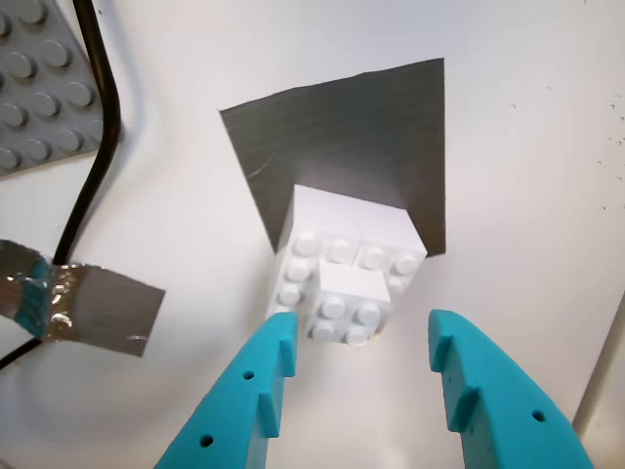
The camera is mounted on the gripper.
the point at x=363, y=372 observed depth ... 0.133 meters
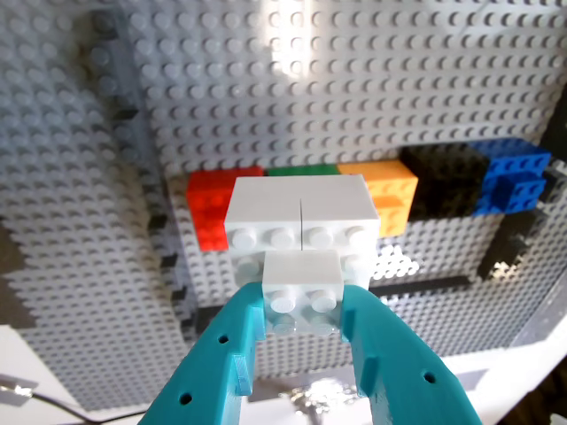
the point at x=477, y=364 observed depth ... 0.335 meters
